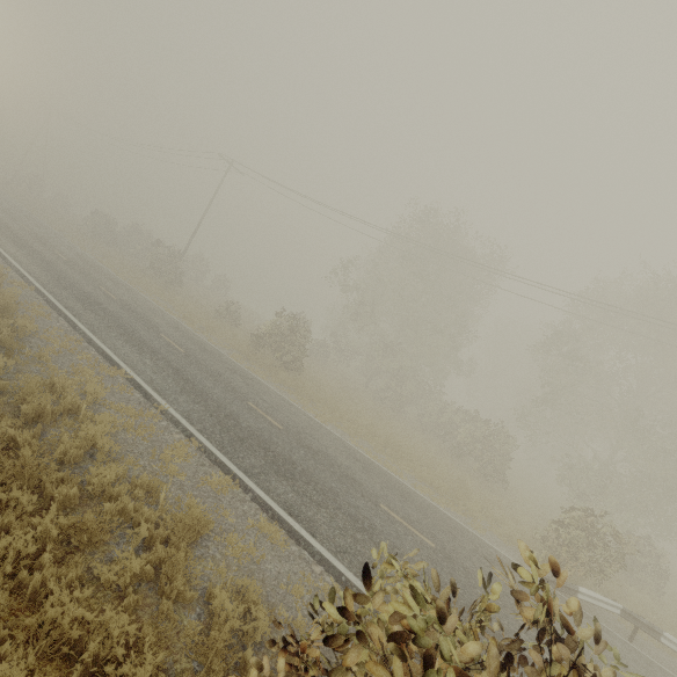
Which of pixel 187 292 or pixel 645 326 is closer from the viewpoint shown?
pixel 645 326

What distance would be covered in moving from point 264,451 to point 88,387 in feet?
15.5

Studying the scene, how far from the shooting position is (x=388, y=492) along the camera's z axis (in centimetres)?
1232

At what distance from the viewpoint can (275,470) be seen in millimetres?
9882

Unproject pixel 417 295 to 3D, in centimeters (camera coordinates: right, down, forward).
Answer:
(581, -319, 2737)

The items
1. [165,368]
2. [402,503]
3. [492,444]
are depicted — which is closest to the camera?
[402,503]

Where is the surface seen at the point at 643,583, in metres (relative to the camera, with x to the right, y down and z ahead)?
(14.37, 11.56, 17.96)

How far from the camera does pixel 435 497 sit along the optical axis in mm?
14723

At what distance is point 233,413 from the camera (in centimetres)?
1200

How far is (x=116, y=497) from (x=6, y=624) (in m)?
2.31

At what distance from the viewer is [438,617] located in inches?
95.7

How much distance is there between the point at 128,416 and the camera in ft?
29.9

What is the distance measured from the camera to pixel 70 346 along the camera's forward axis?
36.7 feet

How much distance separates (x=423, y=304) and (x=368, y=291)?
15.5 feet

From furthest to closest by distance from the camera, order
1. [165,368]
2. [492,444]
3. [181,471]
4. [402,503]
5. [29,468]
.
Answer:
[492,444] > [165,368] > [402,503] > [181,471] > [29,468]

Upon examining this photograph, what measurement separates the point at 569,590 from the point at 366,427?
1002 centimetres

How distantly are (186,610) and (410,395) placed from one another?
79.0ft

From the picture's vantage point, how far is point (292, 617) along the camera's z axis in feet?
19.7

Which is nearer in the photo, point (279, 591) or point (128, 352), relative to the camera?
point (279, 591)

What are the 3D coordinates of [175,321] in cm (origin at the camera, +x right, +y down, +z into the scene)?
(-906, -93, 2038)

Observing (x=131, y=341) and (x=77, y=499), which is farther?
(x=131, y=341)
